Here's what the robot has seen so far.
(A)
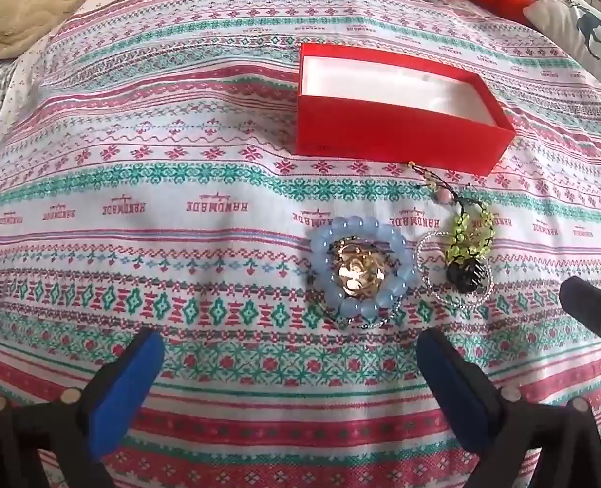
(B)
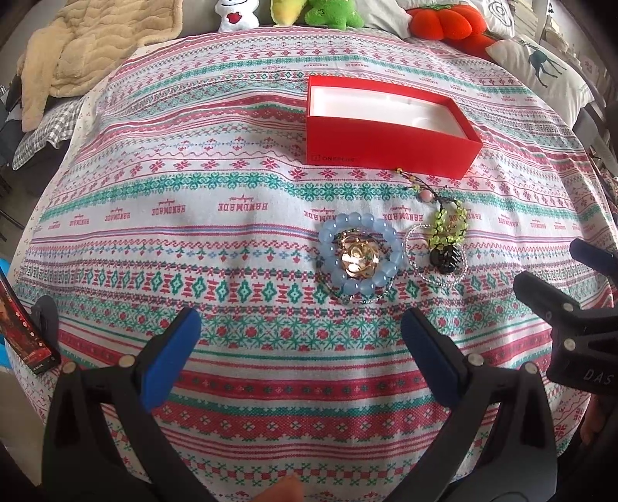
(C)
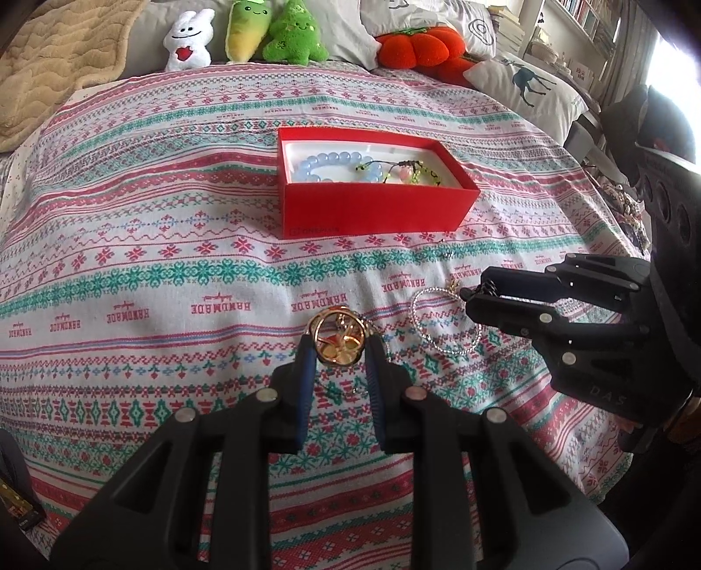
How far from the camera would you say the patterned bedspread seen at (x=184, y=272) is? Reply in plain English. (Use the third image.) I'd say 16.0 cm.
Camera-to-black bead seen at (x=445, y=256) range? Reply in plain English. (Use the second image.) I'd say 16.4 cm.
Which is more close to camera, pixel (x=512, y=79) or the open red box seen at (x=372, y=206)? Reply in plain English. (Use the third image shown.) The closer one is the open red box seen at (x=372, y=206).
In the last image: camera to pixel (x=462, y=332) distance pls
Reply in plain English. Estimated at 19.6 cm.
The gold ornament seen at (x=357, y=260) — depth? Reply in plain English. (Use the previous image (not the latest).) 17.2 cm, roughly.
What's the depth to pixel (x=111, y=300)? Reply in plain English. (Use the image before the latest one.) I'd say 14.9 cm.
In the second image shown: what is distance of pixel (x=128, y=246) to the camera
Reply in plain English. It's 17.3 cm away.
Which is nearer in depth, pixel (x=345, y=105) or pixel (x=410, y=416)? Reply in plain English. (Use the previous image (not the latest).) Pixel (x=410, y=416) is nearer.
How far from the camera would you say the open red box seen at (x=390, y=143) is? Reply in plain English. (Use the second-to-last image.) It's about 18.8 cm away.
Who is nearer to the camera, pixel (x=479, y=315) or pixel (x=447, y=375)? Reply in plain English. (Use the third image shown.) Pixel (x=479, y=315), I think.
